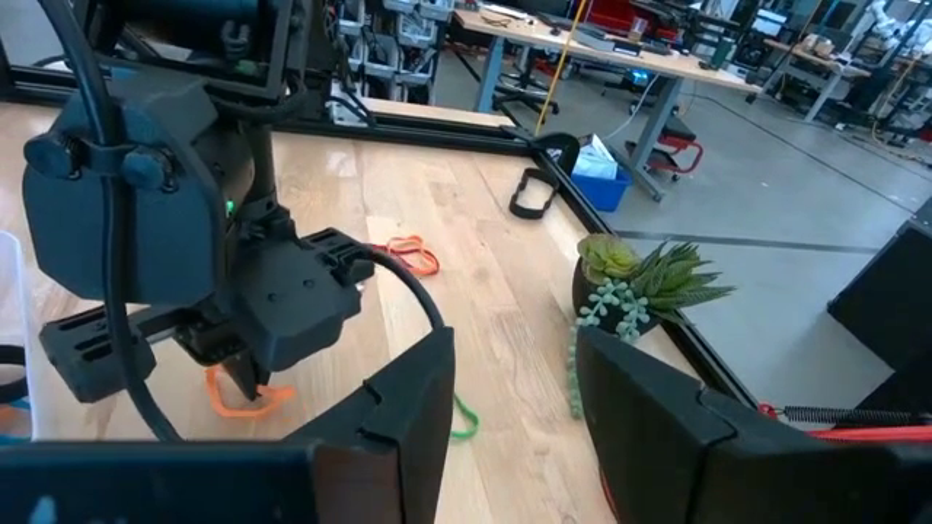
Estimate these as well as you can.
Is the small potted plant @ x=632, y=291 positioned to the left or right of the gripper in this frame? Tell me briefly.
Looks like right.
distance from camera to the small potted plant @ x=632, y=291? In m, please. Tell me briefly.
Around 0.424 metres.
